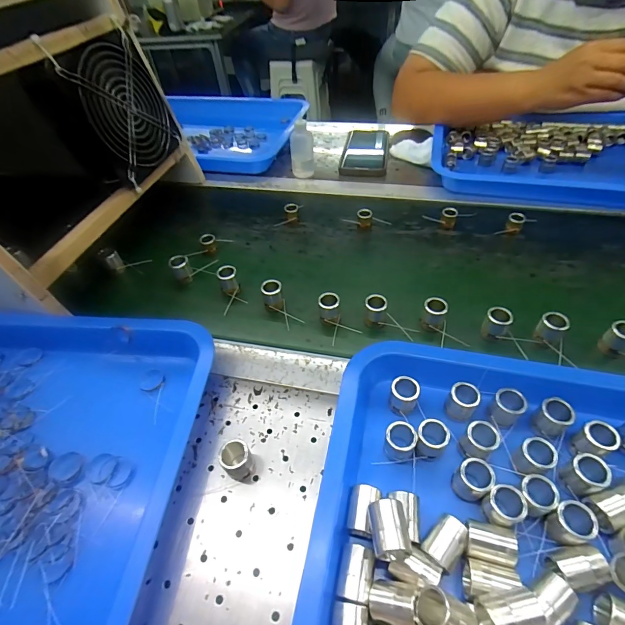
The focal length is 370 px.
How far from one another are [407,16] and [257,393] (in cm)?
189.4

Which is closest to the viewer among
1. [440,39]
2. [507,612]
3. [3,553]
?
[507,612]

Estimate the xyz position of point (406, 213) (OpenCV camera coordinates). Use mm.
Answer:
(134, -142, 523)

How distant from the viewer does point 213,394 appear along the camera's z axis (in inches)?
13.58

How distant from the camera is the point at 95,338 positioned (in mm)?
358

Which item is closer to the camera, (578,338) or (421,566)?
(421,566)

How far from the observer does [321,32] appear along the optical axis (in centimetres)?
174.0

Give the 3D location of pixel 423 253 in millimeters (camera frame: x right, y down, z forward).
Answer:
(143, -76, 471)

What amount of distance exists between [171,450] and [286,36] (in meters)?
1.933

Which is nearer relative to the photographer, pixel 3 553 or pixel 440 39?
pixel 3 553

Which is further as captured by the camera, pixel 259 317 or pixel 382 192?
pixel 382 192

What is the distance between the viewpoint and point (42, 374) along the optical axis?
358 millimetres

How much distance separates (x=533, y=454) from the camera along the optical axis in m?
0.277

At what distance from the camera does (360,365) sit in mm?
315

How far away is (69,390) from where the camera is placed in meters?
0.342

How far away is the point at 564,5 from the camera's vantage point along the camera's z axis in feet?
1.915

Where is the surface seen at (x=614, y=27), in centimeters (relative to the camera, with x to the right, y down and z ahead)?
(48.7, -46.0, 59.0)

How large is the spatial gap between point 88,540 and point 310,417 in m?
0.188

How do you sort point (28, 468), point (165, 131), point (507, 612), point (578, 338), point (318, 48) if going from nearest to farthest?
point (507, 612) → point (28, 468) → point (578, 338) → point (165, 131) → point (318, 48)

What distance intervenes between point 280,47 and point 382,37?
2.410ft

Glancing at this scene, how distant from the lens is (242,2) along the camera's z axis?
6.397 ft

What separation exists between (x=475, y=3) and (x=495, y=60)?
9.2 centimetres

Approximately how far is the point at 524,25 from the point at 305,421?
27.90 inches
